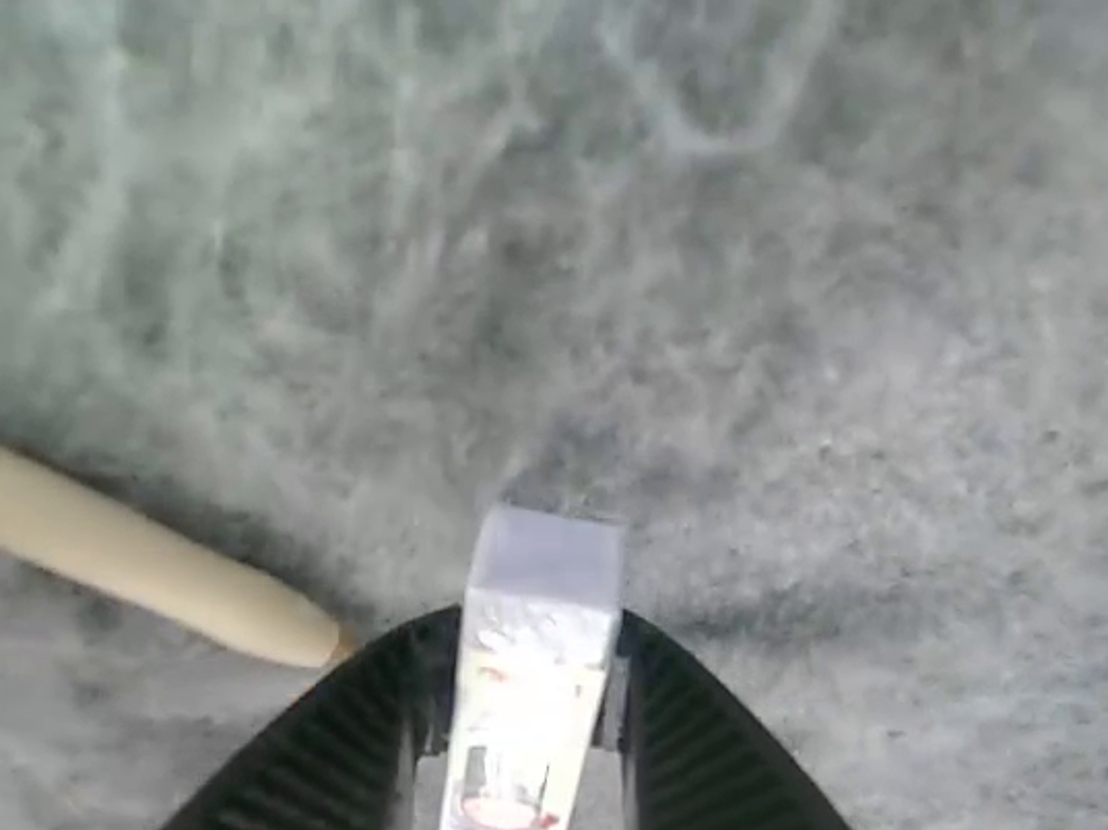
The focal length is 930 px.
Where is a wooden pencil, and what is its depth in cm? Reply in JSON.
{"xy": [112, 550], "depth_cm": 13.4}
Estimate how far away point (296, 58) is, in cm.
11.4
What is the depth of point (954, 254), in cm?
13.1
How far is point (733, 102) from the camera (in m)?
0.12
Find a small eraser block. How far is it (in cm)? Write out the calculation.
Position in the image: (525, 736)
Edge pixels: (454, 701), (595, 725)
Size in pixels = √((595 − 454)² + (725 − 701)²) = 143 px
Actual size ≈ 1.9 cm
Depth = focal length × actual size / size in pixels = 930 × 1.9 / 143 = 12.4 cm
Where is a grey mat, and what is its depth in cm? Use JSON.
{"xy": [894, 300], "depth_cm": 13.4}
